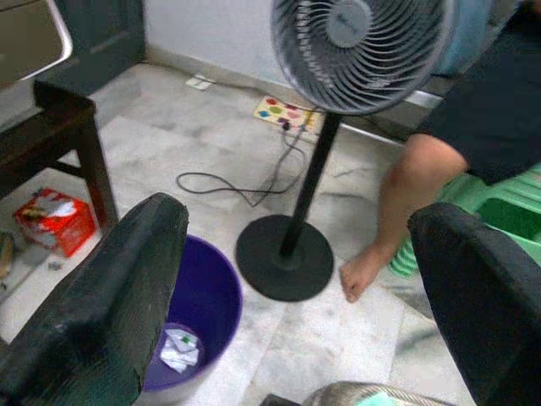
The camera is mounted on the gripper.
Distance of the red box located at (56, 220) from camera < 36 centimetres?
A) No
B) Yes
A
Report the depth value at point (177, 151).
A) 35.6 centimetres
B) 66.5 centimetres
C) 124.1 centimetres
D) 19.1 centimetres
C
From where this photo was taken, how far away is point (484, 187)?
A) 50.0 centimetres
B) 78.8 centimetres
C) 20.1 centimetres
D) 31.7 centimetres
B
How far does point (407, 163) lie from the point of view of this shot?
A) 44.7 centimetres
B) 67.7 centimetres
B
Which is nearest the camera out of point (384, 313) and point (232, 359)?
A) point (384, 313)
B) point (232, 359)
B
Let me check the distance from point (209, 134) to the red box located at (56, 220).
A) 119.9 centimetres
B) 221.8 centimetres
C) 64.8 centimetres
C
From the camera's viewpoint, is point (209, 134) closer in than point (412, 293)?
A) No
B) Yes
A
